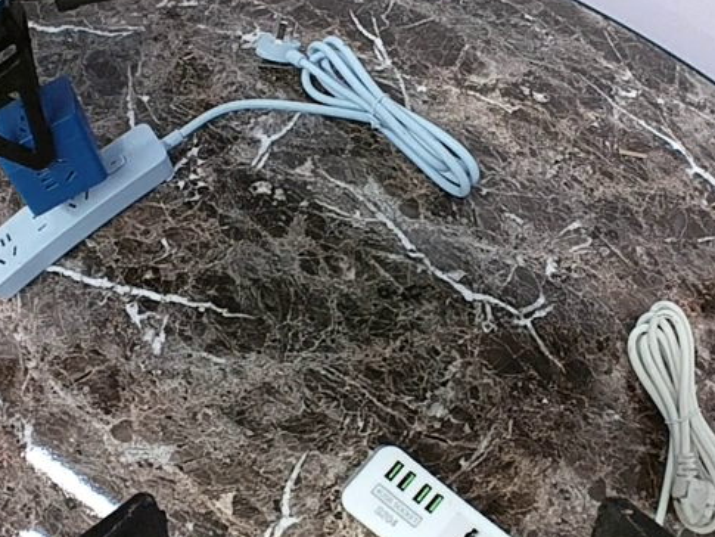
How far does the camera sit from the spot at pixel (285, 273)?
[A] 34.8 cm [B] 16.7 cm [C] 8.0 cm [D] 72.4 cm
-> A
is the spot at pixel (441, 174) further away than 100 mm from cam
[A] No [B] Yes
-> B
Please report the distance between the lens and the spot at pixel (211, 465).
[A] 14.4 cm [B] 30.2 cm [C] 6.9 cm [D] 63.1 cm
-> B
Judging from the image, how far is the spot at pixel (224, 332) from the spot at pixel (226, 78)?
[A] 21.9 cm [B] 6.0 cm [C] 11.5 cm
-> A
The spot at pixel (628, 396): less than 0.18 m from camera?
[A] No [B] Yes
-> A
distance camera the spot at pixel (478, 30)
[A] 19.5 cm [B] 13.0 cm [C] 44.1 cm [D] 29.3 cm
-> C
